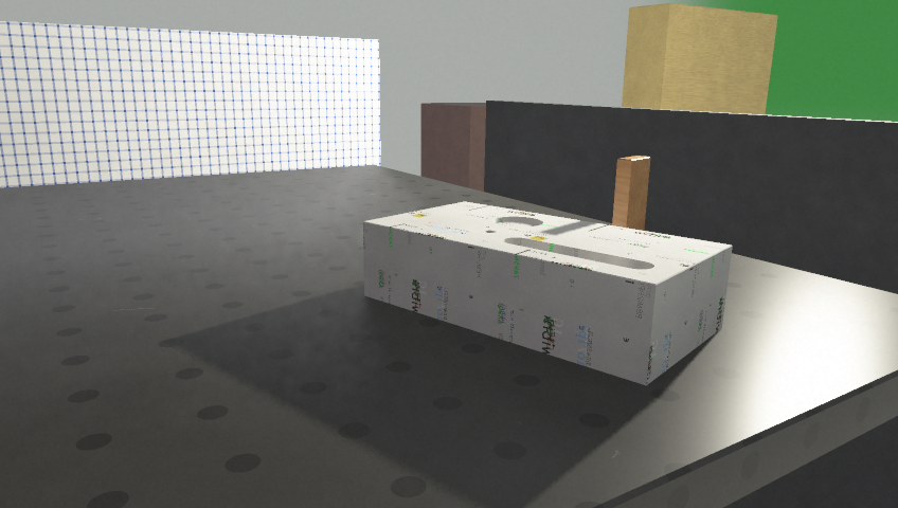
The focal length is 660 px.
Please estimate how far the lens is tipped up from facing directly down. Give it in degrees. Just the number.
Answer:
75
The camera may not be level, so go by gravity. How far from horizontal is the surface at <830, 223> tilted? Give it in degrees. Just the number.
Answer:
90
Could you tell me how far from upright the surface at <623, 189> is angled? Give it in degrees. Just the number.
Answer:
1
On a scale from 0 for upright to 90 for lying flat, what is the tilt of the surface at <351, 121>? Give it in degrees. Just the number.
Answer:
0
